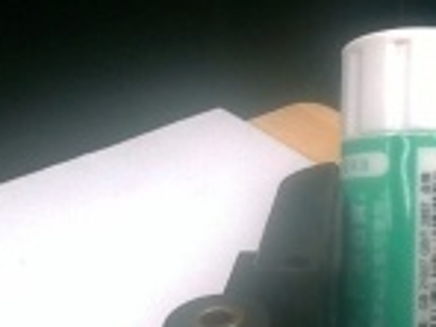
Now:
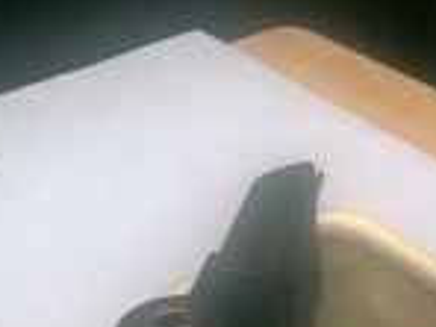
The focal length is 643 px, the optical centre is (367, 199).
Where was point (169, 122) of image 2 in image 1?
[190, 204]
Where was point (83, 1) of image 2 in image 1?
[103, 66]
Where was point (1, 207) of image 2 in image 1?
[24, 294]
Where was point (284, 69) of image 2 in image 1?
[302, 146]
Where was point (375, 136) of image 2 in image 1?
hidden
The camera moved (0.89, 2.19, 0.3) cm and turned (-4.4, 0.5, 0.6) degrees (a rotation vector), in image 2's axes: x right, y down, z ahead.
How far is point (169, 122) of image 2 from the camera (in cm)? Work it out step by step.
Match in image 1: (190, 204)
Lens distortion: small
Corrected for the turn = (190, 204) rotated by (4.4, -0.5, -0.6) degrees = (183, 156)
Parallax in y = 156 - 122 = 34 px
Pixels from centre = 156 - 199 = -43 px
Depth = (focal length × move down - pixels from centre × move ahead) / parallax = (643 × 2.19 - (-43) × 0.3) / 34 = (1408.17 - (-12.9)) / 34 = 1421.07 / 34 = 41.8 cm
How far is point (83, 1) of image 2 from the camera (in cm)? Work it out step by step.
Match in image 1: (103, 66)
Lens distortion: small
Corrected for the turn = (103, 66) rotated by (4.4, -0.5, -0.6) degrees = (90, 16)
Parallax in y = 16 - 1 = 15 px
Pixels from centre = 16 - 199 = -183 px
Depth = (focal length × move down - pixels from centre × move ahead) / parallax = (643 × 2.19 - (-183) × 0.3) / 15 = (1408.17 - (-54.9)) / 15 = 1463.07 / 15 = 97.5 cm
